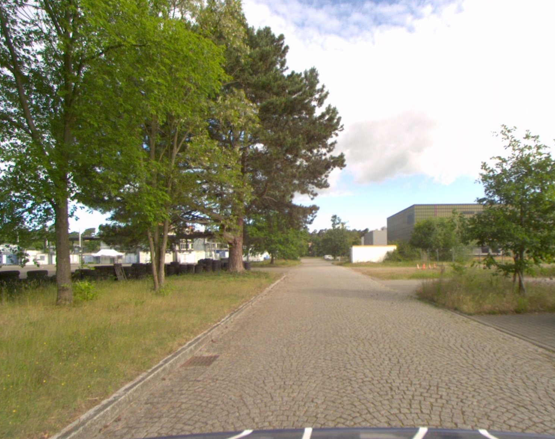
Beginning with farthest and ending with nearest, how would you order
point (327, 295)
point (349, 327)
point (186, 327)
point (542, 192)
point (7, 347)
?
point (327, 295), point (542, 192), point (349, 327), point (186, 327), point (7, 347)

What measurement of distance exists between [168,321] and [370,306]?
6.27 m

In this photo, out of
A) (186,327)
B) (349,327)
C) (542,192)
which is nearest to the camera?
(186,327)

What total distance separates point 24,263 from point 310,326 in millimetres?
8841

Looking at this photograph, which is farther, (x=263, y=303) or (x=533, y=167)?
(x=263, y=303)

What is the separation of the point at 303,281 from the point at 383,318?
1326 centimetres

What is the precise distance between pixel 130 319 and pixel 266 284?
939 centimetres

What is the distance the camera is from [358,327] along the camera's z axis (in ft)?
24.7

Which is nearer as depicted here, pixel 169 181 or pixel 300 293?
pixel 169 181

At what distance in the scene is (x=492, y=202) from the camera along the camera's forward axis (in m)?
10.5

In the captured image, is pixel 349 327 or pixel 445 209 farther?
pixel 445 209

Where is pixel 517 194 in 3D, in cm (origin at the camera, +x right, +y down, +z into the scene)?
(688, -70, 919)

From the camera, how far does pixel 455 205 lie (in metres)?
59.3

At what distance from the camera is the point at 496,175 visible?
34.9 ft

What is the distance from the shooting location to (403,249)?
46.4 m

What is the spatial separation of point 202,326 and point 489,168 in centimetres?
967

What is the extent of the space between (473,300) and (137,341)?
9.15 meters

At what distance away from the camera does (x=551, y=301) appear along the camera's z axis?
26.8 ft

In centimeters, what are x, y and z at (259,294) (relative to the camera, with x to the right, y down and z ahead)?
(-67, 311, 1375)

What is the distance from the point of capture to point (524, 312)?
8150mm

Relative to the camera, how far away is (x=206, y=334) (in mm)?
7036

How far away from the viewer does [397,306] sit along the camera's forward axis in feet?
34.9

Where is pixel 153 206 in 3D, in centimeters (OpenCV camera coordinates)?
(-333, -30, 983)
